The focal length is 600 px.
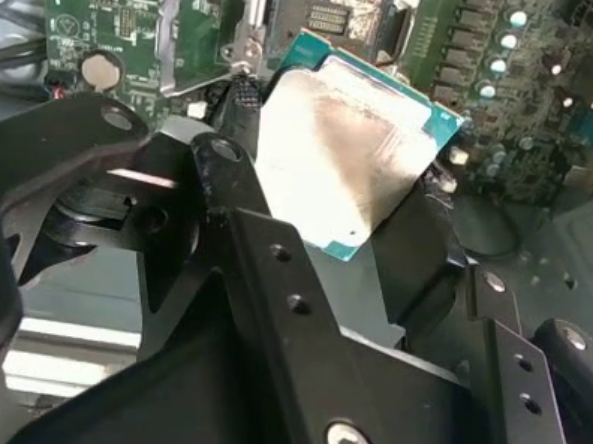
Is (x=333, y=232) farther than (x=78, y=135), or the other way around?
(x=333, y=232)

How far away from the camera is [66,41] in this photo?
0.306 meters

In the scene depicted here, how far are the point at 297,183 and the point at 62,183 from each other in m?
0.069

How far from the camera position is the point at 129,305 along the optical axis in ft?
0.792

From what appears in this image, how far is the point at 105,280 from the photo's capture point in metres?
0.252

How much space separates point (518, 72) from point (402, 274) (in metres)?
0.221

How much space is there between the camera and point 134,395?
65 mm

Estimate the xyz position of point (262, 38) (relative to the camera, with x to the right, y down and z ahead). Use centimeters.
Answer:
(-1.7, -9.4, 30.0)

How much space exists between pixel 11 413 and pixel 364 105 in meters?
0.096

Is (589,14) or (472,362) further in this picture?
(589,14)

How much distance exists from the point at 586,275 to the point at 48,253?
262 millimetres

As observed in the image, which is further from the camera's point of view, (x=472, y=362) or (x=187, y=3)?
(x=187, y=3)

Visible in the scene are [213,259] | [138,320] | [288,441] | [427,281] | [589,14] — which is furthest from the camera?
[589,14]

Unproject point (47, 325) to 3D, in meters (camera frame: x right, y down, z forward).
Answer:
(-0.094, 0.039, 0.223)

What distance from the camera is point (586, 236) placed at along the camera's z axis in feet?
0.975

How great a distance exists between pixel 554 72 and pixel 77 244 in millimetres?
277

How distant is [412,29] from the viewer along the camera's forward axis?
0.964ft

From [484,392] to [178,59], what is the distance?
0.875 feet

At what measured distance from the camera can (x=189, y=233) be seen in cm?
10.7

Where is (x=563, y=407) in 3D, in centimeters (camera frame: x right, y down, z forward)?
(4.7, 3.3, 10.6)

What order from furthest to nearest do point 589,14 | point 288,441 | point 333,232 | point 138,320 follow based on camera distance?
point 589,14 → point 138,320 → point 333,232 → point 288,441

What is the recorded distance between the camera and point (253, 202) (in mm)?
100

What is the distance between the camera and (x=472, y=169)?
0.353 m
